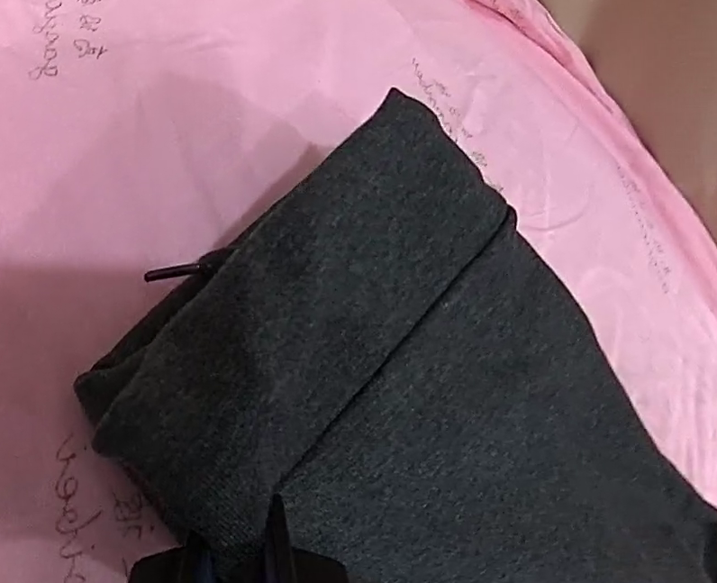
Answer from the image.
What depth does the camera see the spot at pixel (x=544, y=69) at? 43.5 centimetres
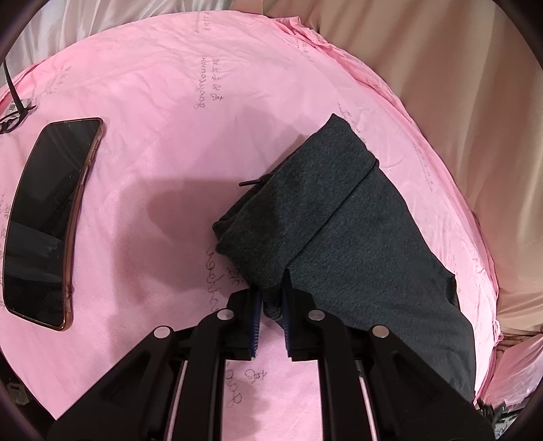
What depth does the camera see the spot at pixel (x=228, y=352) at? 6.5 centimetres
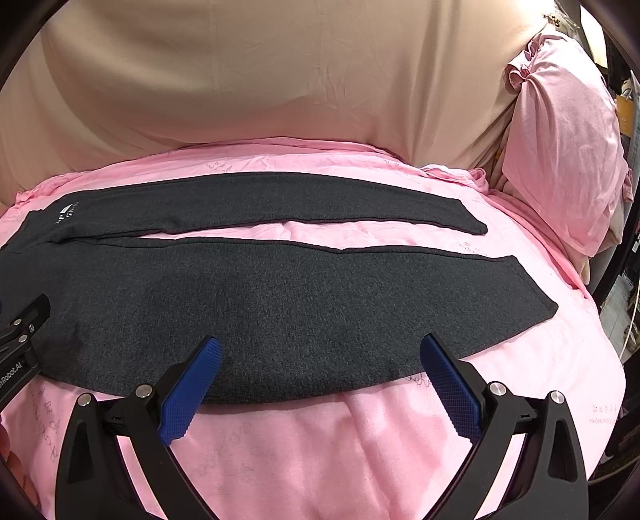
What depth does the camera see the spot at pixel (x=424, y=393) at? 12.9 centimetres
